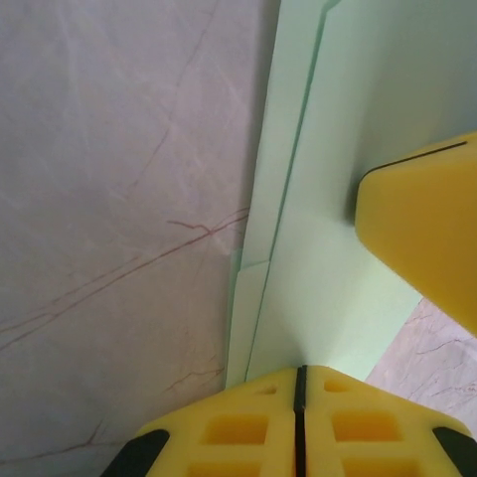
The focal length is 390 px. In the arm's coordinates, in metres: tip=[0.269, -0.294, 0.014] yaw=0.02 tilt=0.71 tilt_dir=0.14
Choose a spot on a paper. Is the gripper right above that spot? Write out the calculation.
Paper: pixel (413, 74)
Where the gripper would land: (294, 384)
Error right in the picture ≈ 0.033 m
Error up in the picture ≈ 0.068 m
Picture right, in the arm's axes = (cos(yaw), sin(yaw)) = (cos(0.02), sin(0.02)) = (1.000, 0.020)
Picture up, in the arm's axes = (-sin(yaw), cos(yaw)) = (-0.020, 1.000)
Move = error right × picture right + error up × picture up = 0.033 × (1.000, 0.020) + 0.068 × (-0.020, 1.000) = (0.032, 0.069) m
Target = tip + move = (0.269, -0.294) + (0.032, 0.069) = (0.301, -0.225) m
Length of the move = √(0.032² + 0.069²) = 0.076 m
Lined up (within 0.02 m)? 0.076 ≥ 0.02, so no
